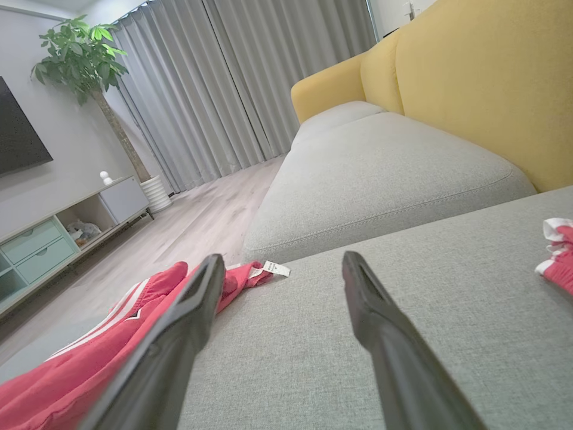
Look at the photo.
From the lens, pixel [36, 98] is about two hundred fifty centimetres away.
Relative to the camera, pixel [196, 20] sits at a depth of three hundred twenty-two centimetres.
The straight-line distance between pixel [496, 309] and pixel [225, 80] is three hundred sixty-six centimetres.
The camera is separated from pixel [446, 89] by eighty-three centimetres.
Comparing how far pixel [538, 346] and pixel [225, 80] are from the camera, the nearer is pixel [538, 346].
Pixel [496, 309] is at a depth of twenty-one centimetres.
